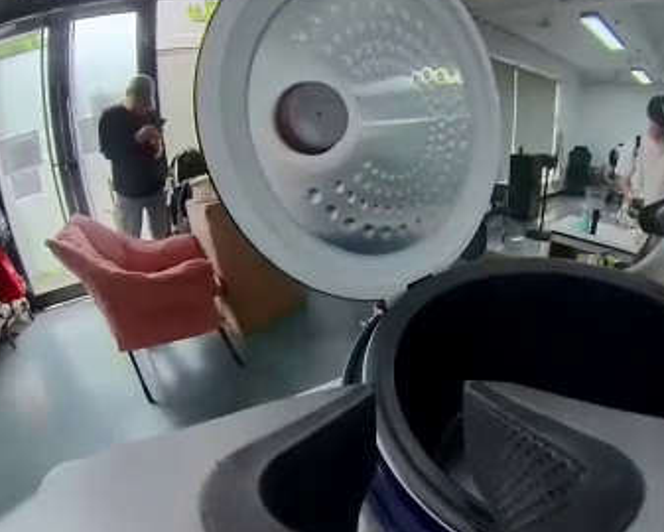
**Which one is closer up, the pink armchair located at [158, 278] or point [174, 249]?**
the pink armchair located at [158, 278]

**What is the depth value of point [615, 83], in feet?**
about 10.1 ft

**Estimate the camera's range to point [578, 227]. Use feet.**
about 4.7 ft

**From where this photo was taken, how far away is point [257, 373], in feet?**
about 4.9 ft

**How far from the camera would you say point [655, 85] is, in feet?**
about 8.4 ft

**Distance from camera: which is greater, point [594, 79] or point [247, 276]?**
point [594, 79]

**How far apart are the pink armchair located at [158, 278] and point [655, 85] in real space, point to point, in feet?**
about 22.6 ft

